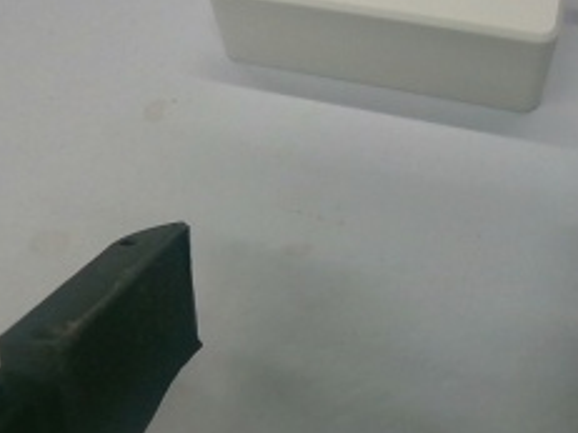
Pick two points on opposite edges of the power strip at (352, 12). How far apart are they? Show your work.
Physical size: about 8.3 cm
Edges: (216, 12), (559, 12)
Size in pixels = 559 - 216 = 343 px
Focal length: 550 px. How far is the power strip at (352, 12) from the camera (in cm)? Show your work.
Distance from the camera = focal length * physical size / size in pixels = 550 * 8.3 / 343 = 13.3 cm
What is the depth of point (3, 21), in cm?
16.5
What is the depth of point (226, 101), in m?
0.145
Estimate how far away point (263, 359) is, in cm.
11.1
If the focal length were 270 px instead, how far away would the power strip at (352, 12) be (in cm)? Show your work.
Distance from the camera = focal length * physical size / size in pixels = 270 * 8.3 / 343 = 6.5 cm
